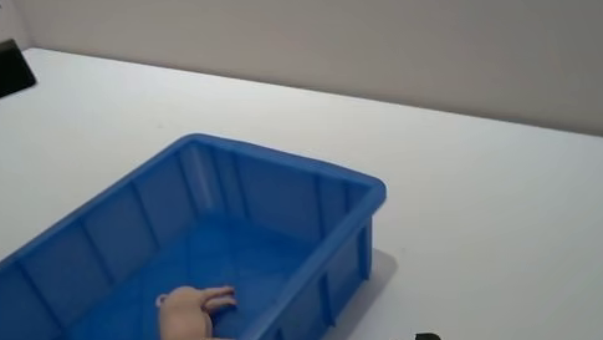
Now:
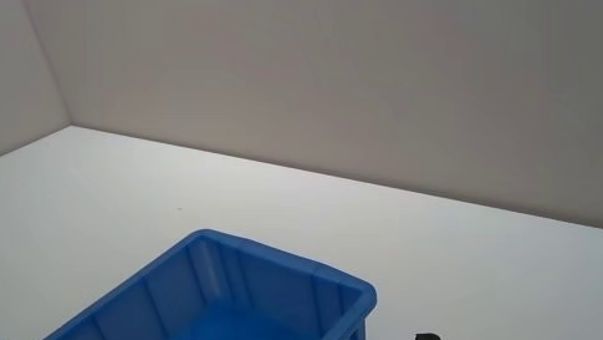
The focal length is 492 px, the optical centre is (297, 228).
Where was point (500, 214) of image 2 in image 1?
[499, 126]
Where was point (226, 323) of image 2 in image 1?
[221, 233]
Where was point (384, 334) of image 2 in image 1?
[389, 241]
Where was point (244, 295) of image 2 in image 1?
[239, 205]
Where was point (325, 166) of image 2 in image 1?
[314, 83]
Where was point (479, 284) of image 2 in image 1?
[481, 191]
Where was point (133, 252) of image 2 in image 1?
[114, 170]
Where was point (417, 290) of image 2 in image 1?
[418, 199]
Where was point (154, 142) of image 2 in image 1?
[129, 63]
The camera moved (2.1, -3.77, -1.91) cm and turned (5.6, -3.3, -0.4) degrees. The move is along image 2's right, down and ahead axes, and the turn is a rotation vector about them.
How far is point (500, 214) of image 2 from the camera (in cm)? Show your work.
Match in image 1: (499, 126)
Lens distortion: small
Without the rotation = (499, 126) rotated by (-5.6, 3.3, 0.4) degrees = (530, 175)
Disparity in y = 175 - 214 = -39 px
Pixels from centre = 175 - 228 = -53 px
Depth = (focal length · move down - pixels from centre · move ahead) / disparity = (492 · (-3.77) - (-53) · (-1.91)) / (-39) = (-1854.84 - 101.23) / (-39) = -1956.07 / (-39) = 50.2 cm
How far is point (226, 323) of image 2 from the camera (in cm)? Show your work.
Match in image 1: (221, 233)
Lens distortion: small
Without the rotation = (221, 233) rotated by (-5.6, 3.3, 0.4) degrees = (249, 281)
Disparity in y = 281 - 323 = -42 px
Pixels from centre = 281 - 228 = 53 px
Depth = (focal length · move down - pixels from centre · move ahead) / disparity = (492 · (-3.77) - 53 · (-1.91)) / (-42) = (-1854.84 - (-101.23)) / (-42) = -1753.61 / (-42) = 41.8 cm
